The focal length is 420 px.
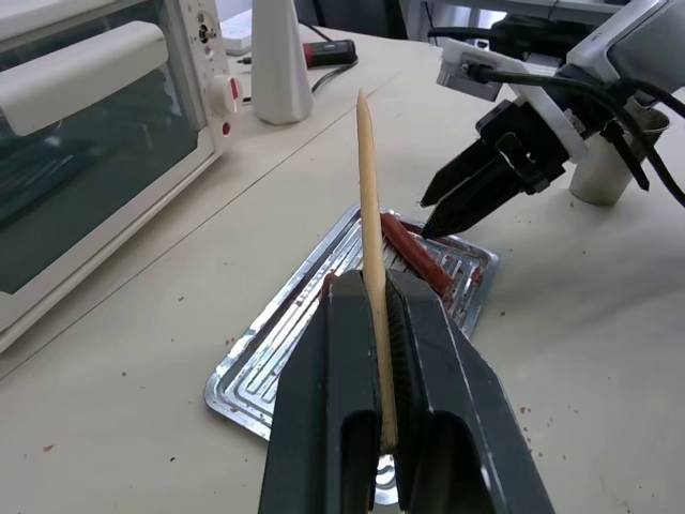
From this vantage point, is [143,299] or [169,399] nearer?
[169,399]

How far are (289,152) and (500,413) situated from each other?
45.7 cm

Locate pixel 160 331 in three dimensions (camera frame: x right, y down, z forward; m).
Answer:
(-0.126, 0.052, 0.303)

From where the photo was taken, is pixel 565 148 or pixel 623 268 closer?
pixel 565 148

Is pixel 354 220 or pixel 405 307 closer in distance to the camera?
pixel 405 307

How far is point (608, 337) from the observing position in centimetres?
28.6

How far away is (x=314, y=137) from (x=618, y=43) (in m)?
0.33

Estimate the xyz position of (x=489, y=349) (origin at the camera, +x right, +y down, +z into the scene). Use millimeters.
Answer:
(102, 60, 280)

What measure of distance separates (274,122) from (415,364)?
0.52 m

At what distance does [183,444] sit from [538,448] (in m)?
0.20

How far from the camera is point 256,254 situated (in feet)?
1.18

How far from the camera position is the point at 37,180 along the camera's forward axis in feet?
0.86

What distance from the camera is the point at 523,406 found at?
0.25m

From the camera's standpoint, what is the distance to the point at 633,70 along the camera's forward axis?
25.8 centimetres

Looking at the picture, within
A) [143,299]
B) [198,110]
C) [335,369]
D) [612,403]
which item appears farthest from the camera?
[198,110]

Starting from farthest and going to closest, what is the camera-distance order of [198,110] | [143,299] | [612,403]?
[198,110] → [143,299] → [612,403]

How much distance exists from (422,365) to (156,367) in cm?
26.0

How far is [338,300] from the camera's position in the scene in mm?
76

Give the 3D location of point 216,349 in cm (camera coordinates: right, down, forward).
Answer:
(-8.1, 6.2, 28.9)

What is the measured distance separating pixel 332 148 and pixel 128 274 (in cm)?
26.3

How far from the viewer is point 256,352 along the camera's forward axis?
11.13 inches

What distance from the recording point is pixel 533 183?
278mm

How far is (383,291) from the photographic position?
87 millimetres
